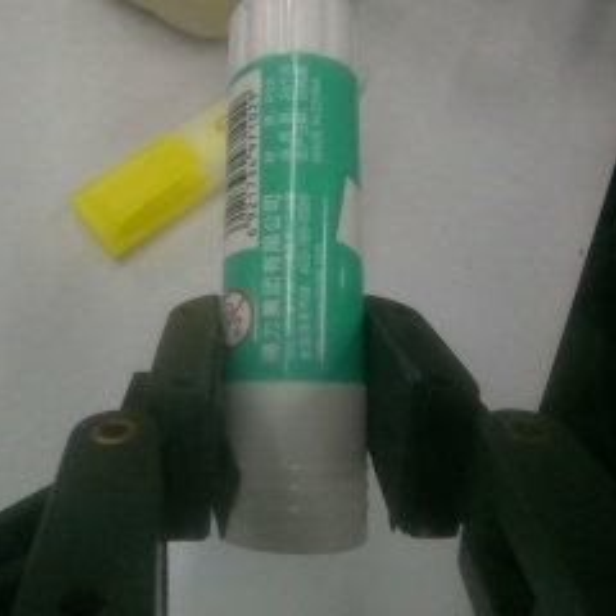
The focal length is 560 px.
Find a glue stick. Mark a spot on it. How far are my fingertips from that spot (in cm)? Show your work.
Where the fingertips would meet: pixel (283, 345), depth ≈ 11.4 cm
Glue stick: pixel (293, 291), depth ≈ 8.1 cm
Forward = object depth - fingertip depth = 8.1 - 11.4 = -3.3 cm
Right of the fingertips ≈ -0.1 cm
Down from the fingertips ≈ -1.0 cm
Total distance = √(forward² + right² + down²) = √((-3.3)² + (-0.1)² + (-1.0)²) = 3.4 cm
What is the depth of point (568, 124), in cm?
22.8
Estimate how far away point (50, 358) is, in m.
0.172
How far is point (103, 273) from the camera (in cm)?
18.3
